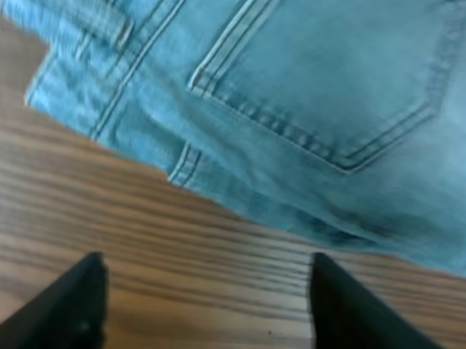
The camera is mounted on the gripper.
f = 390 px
[request] Is the denim further left than the gripper is? (Y/N)
[reply] N
[request] How far does the TCP still need to travel forward to reach the level of the denim (meters)? Round it.
[reply] 0.13 m
